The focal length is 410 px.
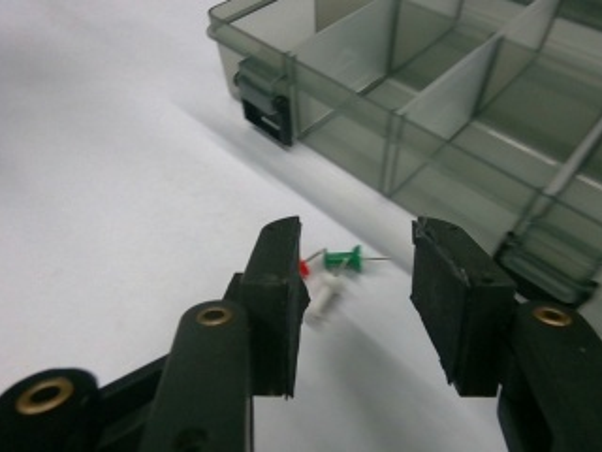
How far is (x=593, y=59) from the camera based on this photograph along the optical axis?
190 mm

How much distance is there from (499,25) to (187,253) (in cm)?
19.9

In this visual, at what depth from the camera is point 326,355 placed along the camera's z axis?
12.5 centimetres

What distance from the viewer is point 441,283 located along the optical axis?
0.07 meters

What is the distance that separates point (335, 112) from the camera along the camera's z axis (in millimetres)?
143

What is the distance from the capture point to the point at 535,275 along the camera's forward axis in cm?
11.1

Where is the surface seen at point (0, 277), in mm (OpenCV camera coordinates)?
(-104, 18, 147)

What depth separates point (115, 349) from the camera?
130 millimetres

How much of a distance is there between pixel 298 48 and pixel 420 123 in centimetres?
5.2

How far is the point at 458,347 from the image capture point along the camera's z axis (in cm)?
6.7

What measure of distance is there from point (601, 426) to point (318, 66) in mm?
149

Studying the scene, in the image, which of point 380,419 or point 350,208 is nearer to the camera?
point 380,419

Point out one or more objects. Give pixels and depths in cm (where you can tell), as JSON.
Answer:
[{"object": "box", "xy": [490, 112], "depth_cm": 17.3}, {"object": "red pushpin", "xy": [303, 268]}, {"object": "green pushpin", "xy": [343, 257], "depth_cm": 13.7}, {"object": "white pushpin", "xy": [328, 294], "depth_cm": 13.6}]

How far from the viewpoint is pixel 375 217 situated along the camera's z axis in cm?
15.4

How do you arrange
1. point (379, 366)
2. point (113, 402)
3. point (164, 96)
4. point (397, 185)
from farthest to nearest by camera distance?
1. point (164, 96)
2. point (397, 185)
3. point (379, 366)
4. point (113, 402)

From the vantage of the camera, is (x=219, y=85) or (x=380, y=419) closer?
(x=380, y=419)

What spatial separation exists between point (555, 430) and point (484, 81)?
15.1cm

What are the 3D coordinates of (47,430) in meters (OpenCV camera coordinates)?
(-0.031, 0.025, 0.051)
